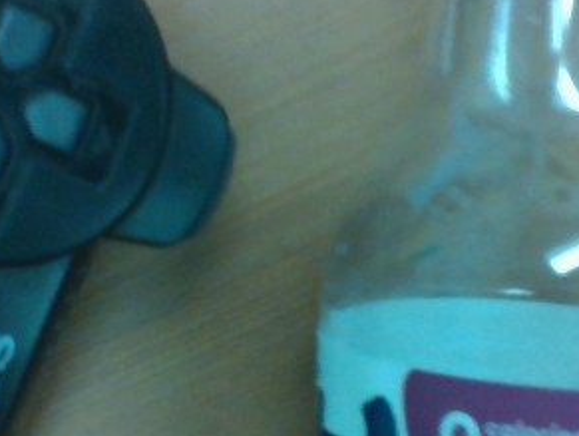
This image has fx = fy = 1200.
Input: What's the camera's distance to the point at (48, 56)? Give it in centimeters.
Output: It's about 14.7 cm away.
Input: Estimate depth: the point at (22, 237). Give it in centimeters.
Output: Its depth is about 15.1 cm.
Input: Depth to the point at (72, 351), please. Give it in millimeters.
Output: Roughly 192 mm.
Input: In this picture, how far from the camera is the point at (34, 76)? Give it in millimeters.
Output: I'd estimate 147 mm.
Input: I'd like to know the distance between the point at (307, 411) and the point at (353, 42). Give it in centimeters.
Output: Looks like 6.0 cm.
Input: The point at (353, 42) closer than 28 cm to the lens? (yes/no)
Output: Yes
